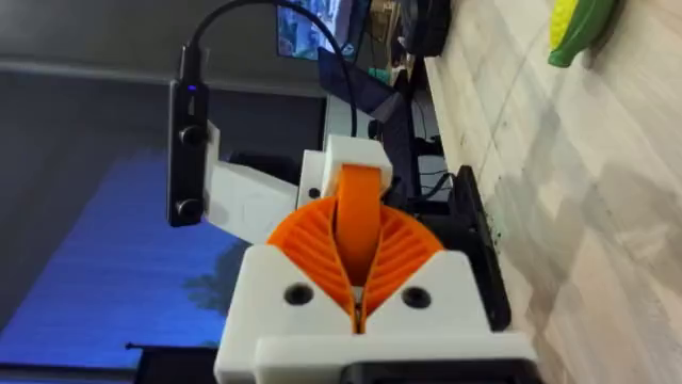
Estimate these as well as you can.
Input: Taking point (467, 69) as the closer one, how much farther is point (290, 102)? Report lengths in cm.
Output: 369 cm.
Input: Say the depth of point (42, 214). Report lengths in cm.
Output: 273 cm.
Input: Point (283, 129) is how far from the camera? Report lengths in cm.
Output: 402 cm.
